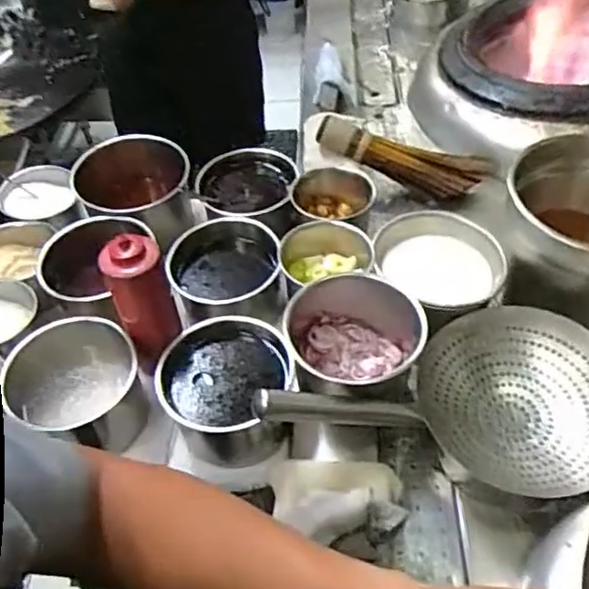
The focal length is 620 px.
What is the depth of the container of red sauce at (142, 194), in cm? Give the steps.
Opposite edges: (74, 192), (192, 193)
Physical size across the view ≈ 19.0 cm
Size in pixels = √((192 - 74)² + (193 - 192)²) = 118 px
Distance = focal length × physical size / size in pixels = 620 × 19.0 / 118 = 99.8 cm
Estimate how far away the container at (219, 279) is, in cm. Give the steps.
Opposite edges: (165, 272), (283, 272)
Physical size across the view ≈ 17.0 cm
Size in pixels = 283 - 165 = 118 px
Distance = focal length × physical size / size in pixels = 620 × 17.0 / 118 = 89.3 cm
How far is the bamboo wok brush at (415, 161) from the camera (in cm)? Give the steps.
Opposite edges: (315, 135), (480, 183)
Physical size across the view ≈ 30.2 cm
Size in pixels = √((480 - 315)² + (183 - 135)²) = 172 px
Distance = focal length × physical size / size in pixels = 620 × 30.2 / 172 = 108.9 cm
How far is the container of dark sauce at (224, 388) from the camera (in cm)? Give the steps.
Opposite edges: (224, 316), (224, 467)
Physical size across the view ≈ 18.6 cm
Size in pixels = 467 - 316 = 151 px
Distance = focal length × physical size / size in pixels = 620 × 18.6 / 151 = 76.4 cm
